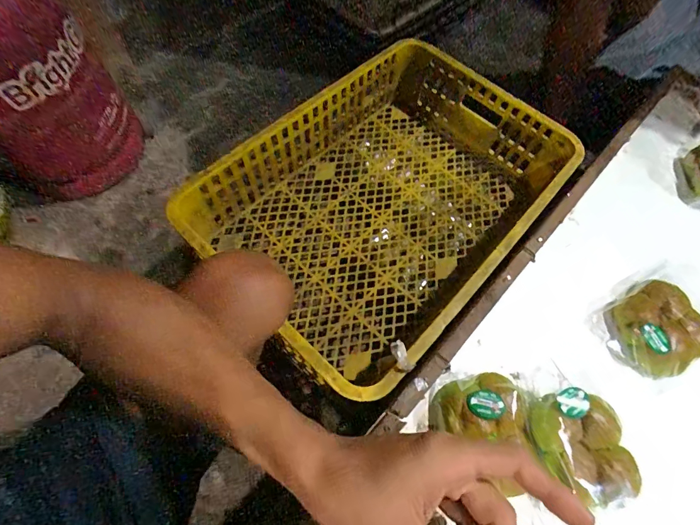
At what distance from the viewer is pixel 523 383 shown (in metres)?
0.455

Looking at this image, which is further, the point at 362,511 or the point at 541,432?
the point at 541,432

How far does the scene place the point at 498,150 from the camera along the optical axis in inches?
31.89

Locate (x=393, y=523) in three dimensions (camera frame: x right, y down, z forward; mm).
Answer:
(23, 135, 192)

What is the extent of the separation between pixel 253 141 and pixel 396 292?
1.153ft

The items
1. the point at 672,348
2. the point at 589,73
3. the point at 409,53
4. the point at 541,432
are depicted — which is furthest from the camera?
the point at 589,73

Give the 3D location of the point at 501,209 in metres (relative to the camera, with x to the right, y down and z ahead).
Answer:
(0.313, -0.110, 0.767)

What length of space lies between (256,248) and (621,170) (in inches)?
25.61

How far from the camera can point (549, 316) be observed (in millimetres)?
497

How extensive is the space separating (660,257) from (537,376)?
0.978 feet

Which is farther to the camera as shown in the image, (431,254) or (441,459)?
(431,254)

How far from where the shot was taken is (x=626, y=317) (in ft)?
1.602

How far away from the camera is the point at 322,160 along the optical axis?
0.800 m

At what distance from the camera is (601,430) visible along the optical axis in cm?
40.4

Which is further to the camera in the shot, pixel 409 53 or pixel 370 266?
pixel 409 53

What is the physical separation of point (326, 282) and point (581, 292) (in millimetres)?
389

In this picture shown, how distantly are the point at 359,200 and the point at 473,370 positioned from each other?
40.7 centimetres

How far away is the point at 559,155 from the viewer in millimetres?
741

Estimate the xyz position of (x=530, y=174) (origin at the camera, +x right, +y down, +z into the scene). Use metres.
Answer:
(0.388, -0.188, 0.793)

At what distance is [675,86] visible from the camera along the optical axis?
2.587 feet

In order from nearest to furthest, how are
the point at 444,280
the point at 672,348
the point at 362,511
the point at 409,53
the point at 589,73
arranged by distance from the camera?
the point at 362,511, the point at 672,348, the point at 444,280, the point at 409,53, the point at 589,73

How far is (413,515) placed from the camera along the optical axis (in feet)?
0.631

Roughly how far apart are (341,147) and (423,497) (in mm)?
743
